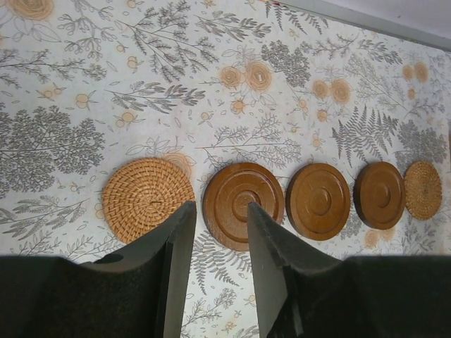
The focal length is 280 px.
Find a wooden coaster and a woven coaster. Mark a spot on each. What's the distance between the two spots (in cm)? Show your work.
Wooden coaster: at (240, 184), depth ≈ 33.7 cm
Woven coaster: at (149, 188), depth ≈ 29.6 cm
Difference across the image ≈ 10.0 cm
Depth difference = 33.7 - 29.6 = 4.1 cm
Total distance = sqrt(difference across the image^2 + depth difference^2) = sqrt(10.0^2 + 4.1^2) = 10.8 cm
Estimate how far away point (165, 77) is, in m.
0.32
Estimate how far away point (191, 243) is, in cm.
13.6
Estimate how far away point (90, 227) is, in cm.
27.7
